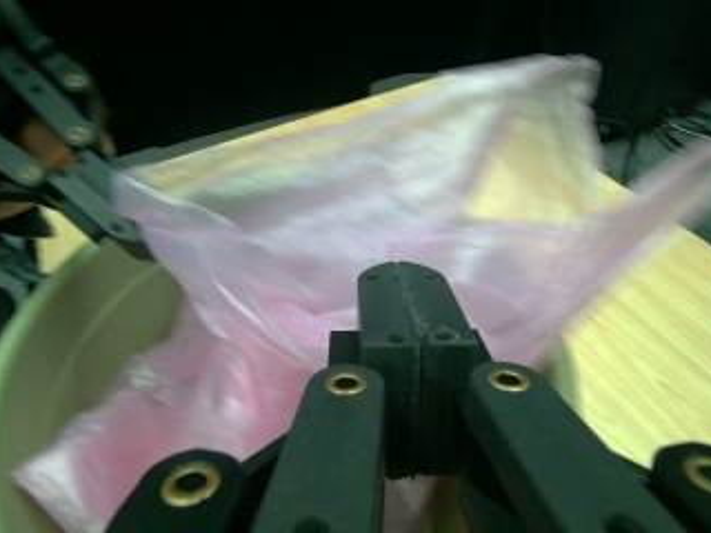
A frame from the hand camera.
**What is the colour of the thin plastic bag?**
Translucent pink.

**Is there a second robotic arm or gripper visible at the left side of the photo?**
Yes, there is.

**Please tell me the depth of point (423, 303) as seen from the camera. (in meters)**
~0.094 m

**Which is closest to the camera between point (592, 343) and the bin at (54, 343)?**
the bin at (54, 343)

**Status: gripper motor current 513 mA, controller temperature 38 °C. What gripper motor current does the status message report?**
513 mA.

**Report the depth value at point (443, 41). (in meters)**
~1.683 m

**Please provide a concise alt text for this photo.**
A robot's gripper in front of a thin plastic bag draped over a round container on a wooden table.

